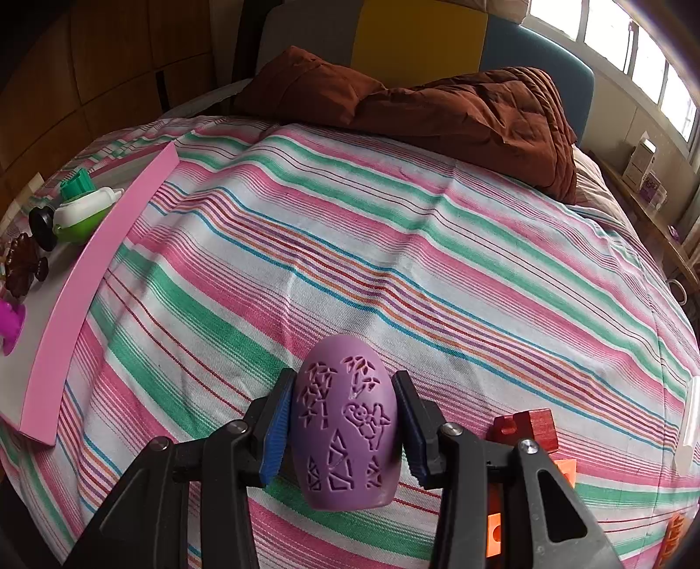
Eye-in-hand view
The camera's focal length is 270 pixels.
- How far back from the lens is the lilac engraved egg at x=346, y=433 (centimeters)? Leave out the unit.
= 8.6
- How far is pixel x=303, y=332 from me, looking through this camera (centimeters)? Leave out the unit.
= 13.2
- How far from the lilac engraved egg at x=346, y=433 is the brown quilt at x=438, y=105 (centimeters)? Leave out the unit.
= 31.8
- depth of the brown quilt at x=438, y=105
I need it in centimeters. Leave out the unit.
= 22.4
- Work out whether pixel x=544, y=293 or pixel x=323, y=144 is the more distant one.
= pixel x=323, y=144
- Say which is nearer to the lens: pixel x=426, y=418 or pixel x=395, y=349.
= pixel x=426, y=418
